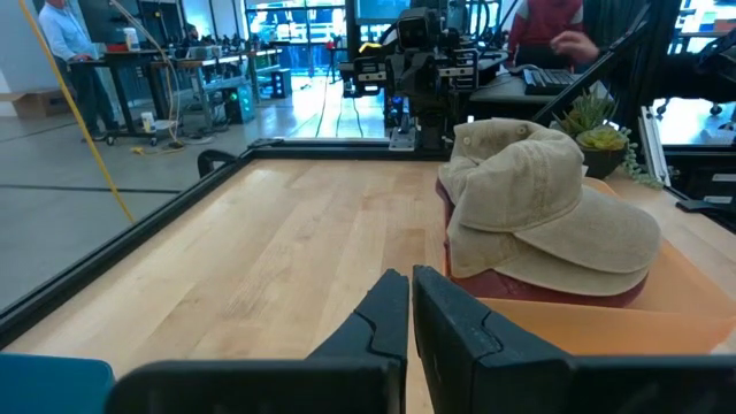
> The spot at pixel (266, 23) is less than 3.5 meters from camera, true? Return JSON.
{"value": false}
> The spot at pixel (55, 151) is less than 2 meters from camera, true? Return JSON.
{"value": false}
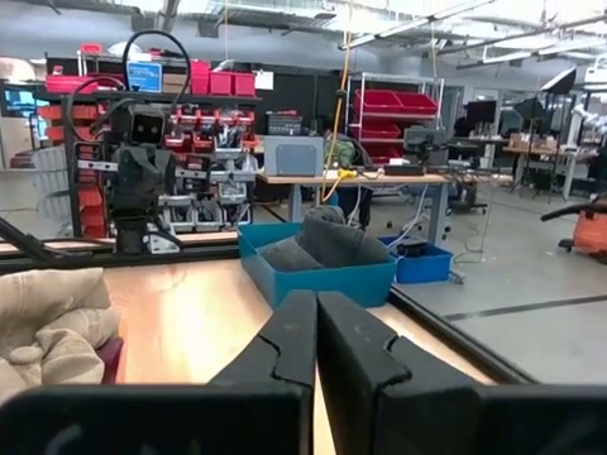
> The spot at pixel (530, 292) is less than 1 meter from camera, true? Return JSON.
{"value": false}
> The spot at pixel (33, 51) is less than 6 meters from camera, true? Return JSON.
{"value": true}
